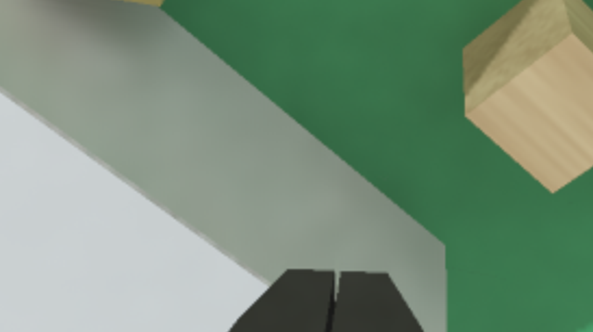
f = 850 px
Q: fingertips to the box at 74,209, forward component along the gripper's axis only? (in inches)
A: 2.5 inches.
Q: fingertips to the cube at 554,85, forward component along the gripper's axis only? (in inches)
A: 3.7 inches.
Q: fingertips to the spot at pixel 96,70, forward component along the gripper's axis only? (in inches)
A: 3.5 inches.
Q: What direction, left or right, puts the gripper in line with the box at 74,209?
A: Hmm, left.
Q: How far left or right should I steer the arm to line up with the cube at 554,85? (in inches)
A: 1.8 inches to the right, approximately.
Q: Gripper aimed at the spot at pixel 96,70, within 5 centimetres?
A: no
